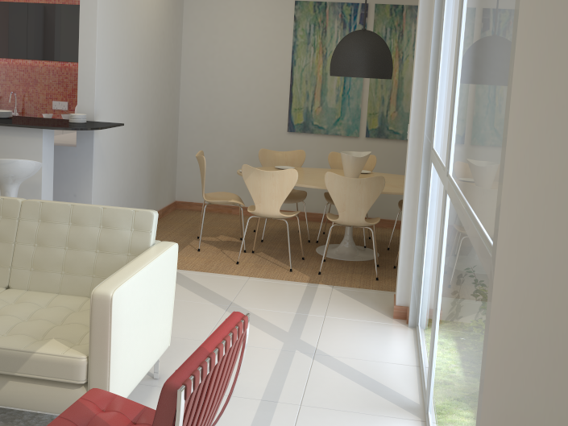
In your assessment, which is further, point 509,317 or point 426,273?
point 426,273

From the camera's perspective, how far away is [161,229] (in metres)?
7.52

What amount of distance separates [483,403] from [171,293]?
2.61 meters

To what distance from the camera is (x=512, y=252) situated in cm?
136

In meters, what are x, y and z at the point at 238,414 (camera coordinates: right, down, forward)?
(-0.23, 1.01, 3.68)

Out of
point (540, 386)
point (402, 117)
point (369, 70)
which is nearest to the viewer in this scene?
point (540, 386)

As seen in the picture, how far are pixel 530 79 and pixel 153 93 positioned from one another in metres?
6.46

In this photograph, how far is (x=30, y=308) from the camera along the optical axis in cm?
369

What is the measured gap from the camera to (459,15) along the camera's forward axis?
3372 millimetres

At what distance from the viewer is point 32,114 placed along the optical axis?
28.5 ft

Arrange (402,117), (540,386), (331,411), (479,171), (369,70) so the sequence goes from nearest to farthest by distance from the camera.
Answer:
1. (540,386)
2. (479,171)
3. (331,411)
4. (369,70)
5. (402,117)

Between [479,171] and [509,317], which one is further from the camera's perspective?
[479,171]

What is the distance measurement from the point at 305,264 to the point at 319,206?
6.29ft

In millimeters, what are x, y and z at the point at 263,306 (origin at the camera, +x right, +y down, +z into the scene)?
(-155, 682, 5317)

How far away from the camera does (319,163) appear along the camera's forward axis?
8.27 metres

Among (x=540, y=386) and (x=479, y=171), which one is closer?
(x=540, y=386)

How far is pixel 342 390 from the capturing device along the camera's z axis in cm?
403

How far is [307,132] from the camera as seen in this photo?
8.20 meters

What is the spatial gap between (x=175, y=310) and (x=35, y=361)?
6.41 feet

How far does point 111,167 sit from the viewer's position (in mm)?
6470

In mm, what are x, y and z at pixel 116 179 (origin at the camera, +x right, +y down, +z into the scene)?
(-1563, -316, 6620)

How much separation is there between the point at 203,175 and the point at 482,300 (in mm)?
4768

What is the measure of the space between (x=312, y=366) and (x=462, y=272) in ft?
5.95
